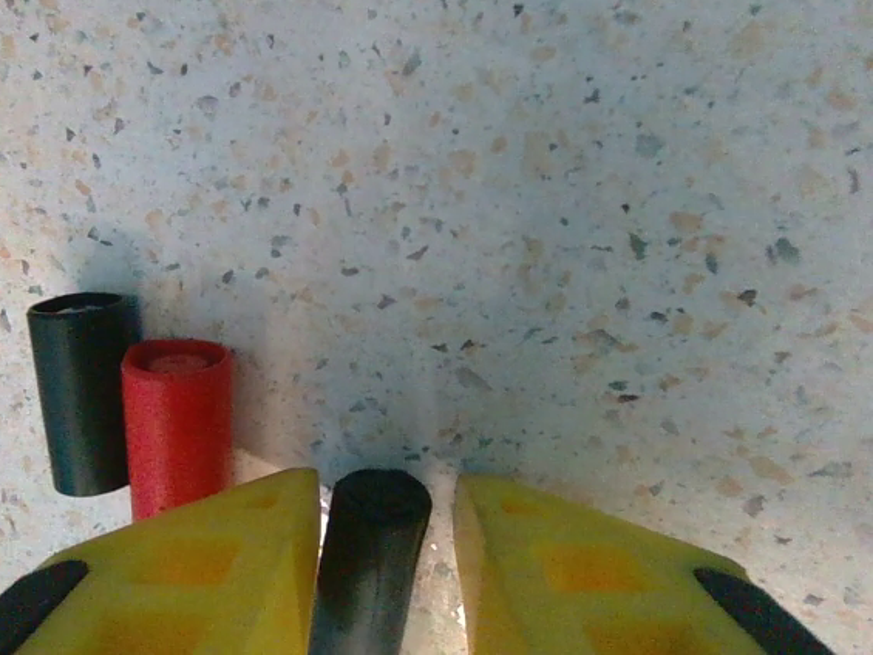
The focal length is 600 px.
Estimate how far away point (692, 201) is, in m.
0.076
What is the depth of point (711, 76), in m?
0.072
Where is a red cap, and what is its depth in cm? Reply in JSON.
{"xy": [176, 422], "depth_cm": 8.8}
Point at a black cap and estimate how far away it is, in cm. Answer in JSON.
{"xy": [371, 555], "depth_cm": 8.3}
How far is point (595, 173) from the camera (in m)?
0.078
